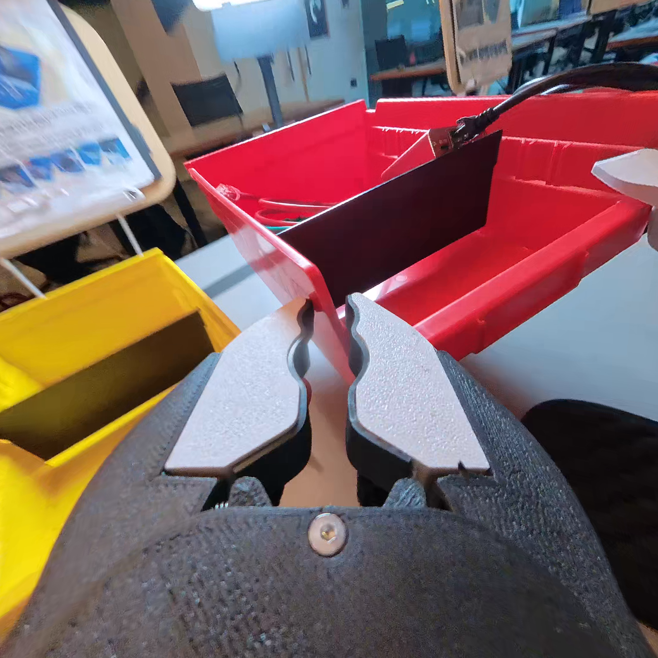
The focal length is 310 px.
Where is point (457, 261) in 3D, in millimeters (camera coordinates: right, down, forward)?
(105, -56, 254)

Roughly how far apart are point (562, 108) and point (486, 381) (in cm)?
21.5

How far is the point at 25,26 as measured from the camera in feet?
1.162

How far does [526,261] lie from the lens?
0.154 metres

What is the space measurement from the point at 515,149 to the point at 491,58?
94.3 cm

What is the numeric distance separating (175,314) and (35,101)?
0.965 feet

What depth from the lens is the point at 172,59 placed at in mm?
3842

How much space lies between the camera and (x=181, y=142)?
168.1cm

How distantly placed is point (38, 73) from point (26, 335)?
1.023ft

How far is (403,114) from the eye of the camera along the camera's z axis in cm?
29.8

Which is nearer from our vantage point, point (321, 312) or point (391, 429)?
point (391, 429)

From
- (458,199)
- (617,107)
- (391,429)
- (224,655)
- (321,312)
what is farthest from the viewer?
(458,199)

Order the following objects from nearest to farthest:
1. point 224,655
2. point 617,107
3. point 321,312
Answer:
point 224,655, point 321,312, point 617,107

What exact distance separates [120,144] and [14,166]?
0.385 feet

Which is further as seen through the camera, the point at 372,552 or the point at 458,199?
the point at 458,199

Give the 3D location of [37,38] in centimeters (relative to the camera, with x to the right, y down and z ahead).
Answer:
(-34.5, -34.5, 36.0)

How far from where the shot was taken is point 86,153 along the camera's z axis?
39.6cm

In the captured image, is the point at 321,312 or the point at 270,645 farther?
the point at 321,312

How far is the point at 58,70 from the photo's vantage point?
37.3cm

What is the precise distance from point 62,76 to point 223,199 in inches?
15.28

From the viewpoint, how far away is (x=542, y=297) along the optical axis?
0.163 metres

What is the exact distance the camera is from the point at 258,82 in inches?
170.62

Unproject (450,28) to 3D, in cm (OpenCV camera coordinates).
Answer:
(29.7, -73.6, 74.0)
